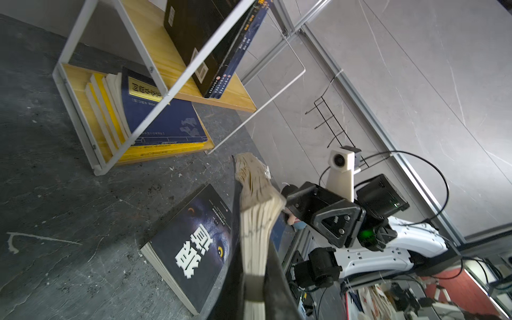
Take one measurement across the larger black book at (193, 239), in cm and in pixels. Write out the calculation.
Real size ≈ 14.2 cm
Endpoints: (172, 218), (221, 269)
Size in the image = √((221 - 172)² + (269 - 218)²) = 71 px
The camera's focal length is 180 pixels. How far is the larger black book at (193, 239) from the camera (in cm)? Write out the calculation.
Depth = focal length · real size / size in the image = 180 · 14.2 / 71 = 36.0 cm
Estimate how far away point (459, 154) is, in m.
0.633
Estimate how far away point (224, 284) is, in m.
0.069
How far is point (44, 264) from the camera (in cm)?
21.5
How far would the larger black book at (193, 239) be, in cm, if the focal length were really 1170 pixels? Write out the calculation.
Depth = focal length · real size / size in the image = 1170 · 14.2 / 71 = 234.0 cm
